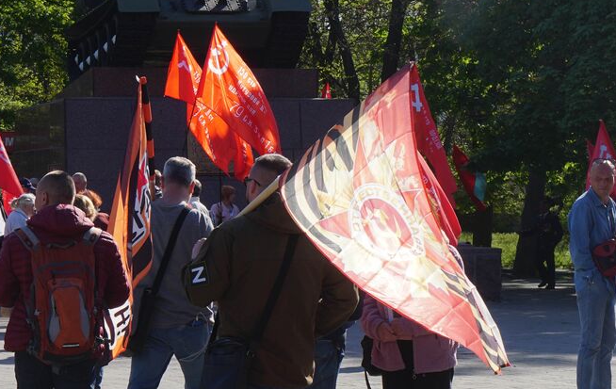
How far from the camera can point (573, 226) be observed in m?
11.4

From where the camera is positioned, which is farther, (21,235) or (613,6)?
(613,6)

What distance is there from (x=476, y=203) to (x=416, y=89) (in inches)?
794

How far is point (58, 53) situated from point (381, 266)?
35.1 meters

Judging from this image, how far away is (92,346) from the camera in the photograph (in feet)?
22.3

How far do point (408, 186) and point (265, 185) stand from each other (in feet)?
3.47

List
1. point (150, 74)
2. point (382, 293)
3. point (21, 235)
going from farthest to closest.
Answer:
point (150, 74)
point (21, 235)
point (382, 293)

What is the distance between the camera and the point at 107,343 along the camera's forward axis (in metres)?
6.88

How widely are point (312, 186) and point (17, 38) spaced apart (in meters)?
34.0

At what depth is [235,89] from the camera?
15799mm

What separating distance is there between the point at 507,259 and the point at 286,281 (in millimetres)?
39034

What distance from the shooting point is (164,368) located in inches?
308

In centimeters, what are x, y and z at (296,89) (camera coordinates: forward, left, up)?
(2395, 19, 165)

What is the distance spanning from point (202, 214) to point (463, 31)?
2350 cm

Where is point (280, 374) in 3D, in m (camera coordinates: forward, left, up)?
(6.04, 0.11, -0.72)

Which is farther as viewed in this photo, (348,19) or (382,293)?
(348,19)

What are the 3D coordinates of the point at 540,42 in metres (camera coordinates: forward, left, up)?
(29.46, -4.43, 2.90)

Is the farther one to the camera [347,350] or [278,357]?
[347,350]

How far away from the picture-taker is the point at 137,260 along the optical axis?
8.07 m

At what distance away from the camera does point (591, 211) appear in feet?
37.3

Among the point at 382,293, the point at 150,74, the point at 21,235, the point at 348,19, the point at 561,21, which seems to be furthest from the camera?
the point at 348,19

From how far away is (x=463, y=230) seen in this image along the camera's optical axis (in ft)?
139

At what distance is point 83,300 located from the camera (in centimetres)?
677
